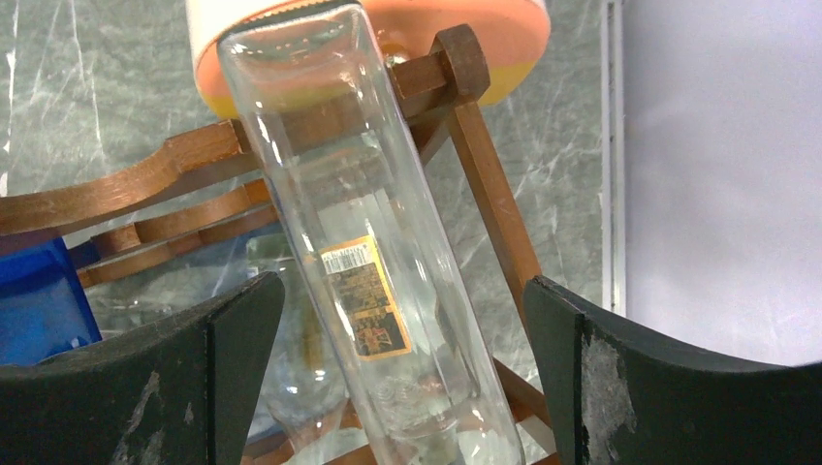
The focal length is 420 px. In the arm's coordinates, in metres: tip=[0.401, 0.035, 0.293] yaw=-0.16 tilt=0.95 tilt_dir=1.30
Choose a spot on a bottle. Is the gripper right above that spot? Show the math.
Bottle: at (300, 58)
Where the gripper would land: (401, 282)
Gap right in the picture: about -0.035 m
Gap up in the picture: about 0.074 m
Picture right, in the arm's axes = (cos(yaw), sin(yaw)) = (cos(-0.16), sin(-0.16)) = (0.987, -0.159)
Picture up, in the arm's axes = (-sin(yaw), cos(yaw)) = (0.159, 0.987)
Move = gap right * picture right + gap up * picture up = -0.035 * (0.987, -0.159) + 0.074 * (0.159, 0.987) = (-0.023, 0.079) m
Goal = tip + move = (0.401, 0.035) + (-0.023, 0.079) = (0.378, 0.114) m
Distance to move = sqrt((-0.023)^2 + 0.079^2) = 0.082 m
Lined up (within 0.02 m)? 0.082 >= 0.02, so no
